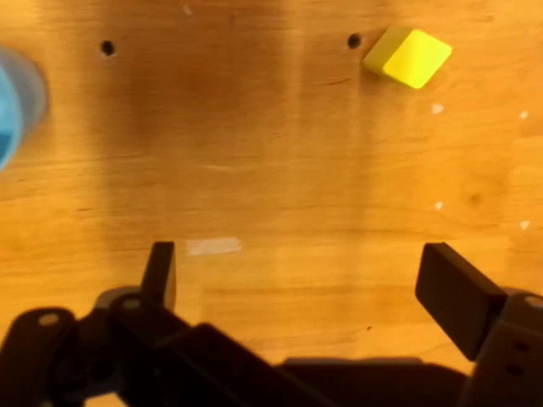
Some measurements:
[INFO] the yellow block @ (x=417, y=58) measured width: 4.0 centimetres
